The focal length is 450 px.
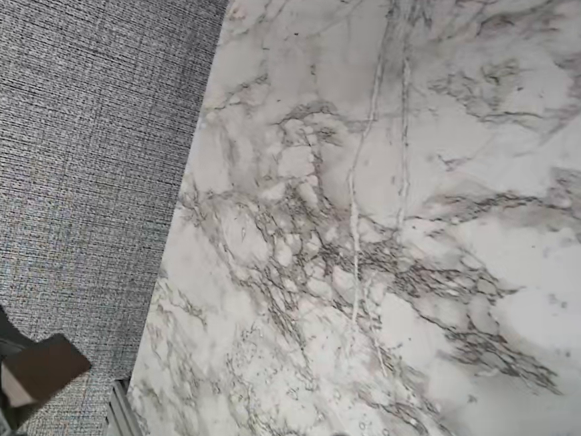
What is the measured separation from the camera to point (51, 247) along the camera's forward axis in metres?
0.679

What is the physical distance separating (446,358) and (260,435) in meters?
0.227

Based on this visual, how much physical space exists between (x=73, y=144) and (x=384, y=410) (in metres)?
0.561

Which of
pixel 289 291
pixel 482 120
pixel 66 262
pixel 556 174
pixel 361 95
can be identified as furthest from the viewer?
pixel 66 262

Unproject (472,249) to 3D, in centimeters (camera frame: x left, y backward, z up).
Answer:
(-12.0, -35.3, -2.0)

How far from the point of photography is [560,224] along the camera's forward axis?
31.6 cm

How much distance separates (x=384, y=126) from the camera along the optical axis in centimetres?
42.5

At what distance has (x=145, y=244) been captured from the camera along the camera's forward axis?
782 millimetres

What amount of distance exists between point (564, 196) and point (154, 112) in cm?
59.2

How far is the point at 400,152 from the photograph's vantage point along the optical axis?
40.7 cm

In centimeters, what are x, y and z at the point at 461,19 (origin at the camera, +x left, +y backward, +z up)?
(-12.5, -38.4, 14.5)

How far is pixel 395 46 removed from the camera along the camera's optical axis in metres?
0.428

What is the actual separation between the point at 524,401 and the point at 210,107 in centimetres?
51.6

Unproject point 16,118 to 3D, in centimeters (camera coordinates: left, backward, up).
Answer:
(41.3, -59.9, 14.2)

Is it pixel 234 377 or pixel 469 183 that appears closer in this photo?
pixel 469 183

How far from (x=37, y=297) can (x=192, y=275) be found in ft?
0.936

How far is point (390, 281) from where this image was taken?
397 mm

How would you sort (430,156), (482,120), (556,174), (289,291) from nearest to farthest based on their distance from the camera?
(556,174), (482,120), (430,156), (289,291)

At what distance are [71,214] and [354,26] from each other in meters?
0.505

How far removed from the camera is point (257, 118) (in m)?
0.577

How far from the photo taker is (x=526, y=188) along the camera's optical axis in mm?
333

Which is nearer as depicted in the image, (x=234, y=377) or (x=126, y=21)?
(x=234, y=377)

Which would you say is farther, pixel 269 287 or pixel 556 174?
pixel 269 287
